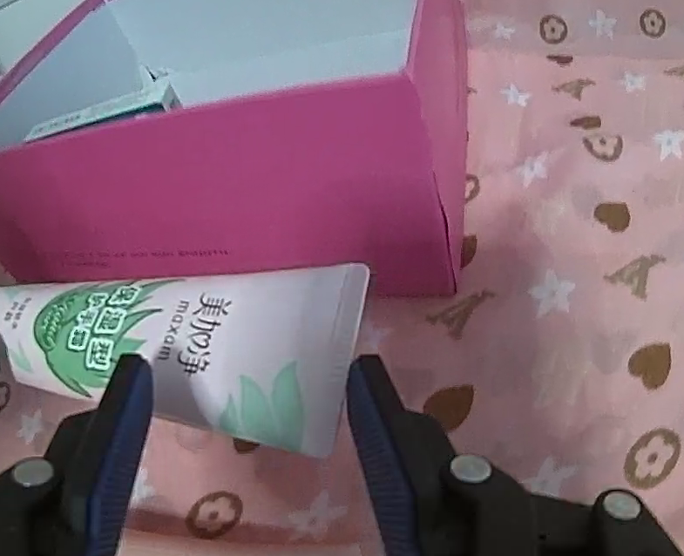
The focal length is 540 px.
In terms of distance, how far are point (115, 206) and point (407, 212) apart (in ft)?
0.395

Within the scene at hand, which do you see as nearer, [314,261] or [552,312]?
[552,312]

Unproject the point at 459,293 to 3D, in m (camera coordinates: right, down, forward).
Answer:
(0.048, 0.007, 0.217)

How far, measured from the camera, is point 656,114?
0.814 ft

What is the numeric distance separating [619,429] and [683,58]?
0.255 meters

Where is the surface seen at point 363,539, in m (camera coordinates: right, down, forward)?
(0.010, 0.085, 0.161)

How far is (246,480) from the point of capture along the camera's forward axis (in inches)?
7.29

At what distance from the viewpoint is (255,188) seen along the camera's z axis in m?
0.183

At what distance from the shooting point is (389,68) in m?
0.322

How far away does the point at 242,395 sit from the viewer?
0.360 ft

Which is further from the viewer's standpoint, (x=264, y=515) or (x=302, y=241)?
(x=302, y=241)

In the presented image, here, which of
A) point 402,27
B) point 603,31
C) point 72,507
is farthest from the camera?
point 402,27

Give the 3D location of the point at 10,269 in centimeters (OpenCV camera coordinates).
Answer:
(-21.3, -0.3, 30.0)

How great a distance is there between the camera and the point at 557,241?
0.216m

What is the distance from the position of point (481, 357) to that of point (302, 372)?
0.352 ft

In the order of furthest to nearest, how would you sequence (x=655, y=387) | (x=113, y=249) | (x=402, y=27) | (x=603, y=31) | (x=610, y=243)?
(x=402, y=27)
(x=603, y=31)
(x=113, y=249)
(x=610, y=243)
(x=655, y=387)

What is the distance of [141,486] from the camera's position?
0.631ft

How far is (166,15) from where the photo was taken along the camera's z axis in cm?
37.8

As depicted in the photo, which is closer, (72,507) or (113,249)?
(72,507)

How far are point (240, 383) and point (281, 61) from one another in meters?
0.323

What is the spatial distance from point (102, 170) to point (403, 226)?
11.7 centimetres

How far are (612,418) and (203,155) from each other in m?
0.166

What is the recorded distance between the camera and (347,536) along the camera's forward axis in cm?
16.3
